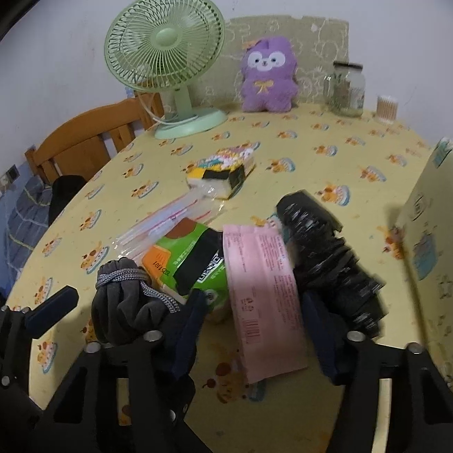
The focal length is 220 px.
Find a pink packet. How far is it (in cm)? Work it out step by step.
Position in the image: (260, 277)
Edges: (231, 305), (297, 293)
Span in the image = √((297 − 231)² + (305 − 293)²) = 67 px
Physical span ≈ 3.7 cm
Depth = focal length × physical span ÷ span in the image = 220 × 3.7 ÷ 67 = 12.1 cm
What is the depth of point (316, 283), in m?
0.11
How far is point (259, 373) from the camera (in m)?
0.10
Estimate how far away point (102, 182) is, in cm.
29.0
